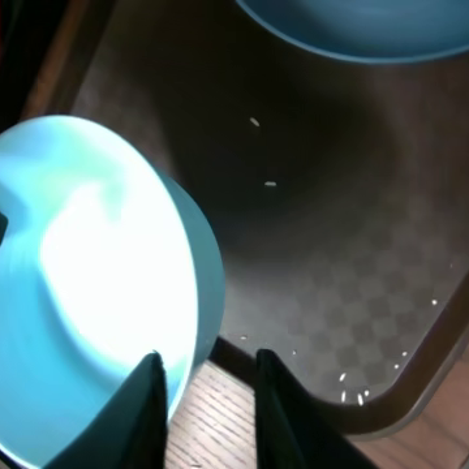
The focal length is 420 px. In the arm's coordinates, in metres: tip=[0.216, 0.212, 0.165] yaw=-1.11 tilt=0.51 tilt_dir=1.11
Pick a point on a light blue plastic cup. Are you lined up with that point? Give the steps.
Light blue plastic cup: at (95, 291)
Spot straight below the gripper: (291, 283)
Error right in the picture ≈ -0.073 m
Error up in the picture ≈ 0.006 m
Picture right, in the arm's axes = (cos(yaw), sin(yaw)) = (cos(-1.11), sin(-1.11)) = (0.445, -0.896)
Picture up, in the arm's axes = (-sin(yaw), cos(yaw)) = (0.896, 0.445)
Move = error right · picture right + error up · picture up = -0.073 · (0.445, -0.896) + 0.006 · (0.896, 0.445) = (-0.027, 0.068) m
Goal = tip + move = (0.216, 0.212) + (-0.027, 0.068) = (0.189, 0.280) m
Distance to move = √((-0.027)² + 0.068²) = 0.073 m
Lined up (within 0.02 m)? 0.073 ≥ 0.02, so no
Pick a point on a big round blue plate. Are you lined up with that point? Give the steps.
Big round blue plate: at (370, 31)
Spot straight below the gripper: (291, 283)
Error right in the picture ≈ 0.042 m
Error up in the picture ≈ 0.143 m
Picture right, in the arm's axes = (cos(yaw), sin(yaw)) = (cos(-1.11), sin(-1.11)) = (0.445, -0.896)
Picture up, in the arm's axes = (-sin(yaw), cos(yaw)) = (0.896, 0.445)
Move = error right · picture right + error up · picture up = 0.042 · (0.445, -0.896) + 0.143 · (0.896, 0.445) = (0.147, 0.026) m
Goal = tip + move = (0.216, 0.212) + (0.147, 0.026) = (0.363, 0.238) m
Distance to move = √(0.147² + 0.026²) = 0.149 m
Lined up (within 0.02 m)? 0.149 ≥ 0.02, so no
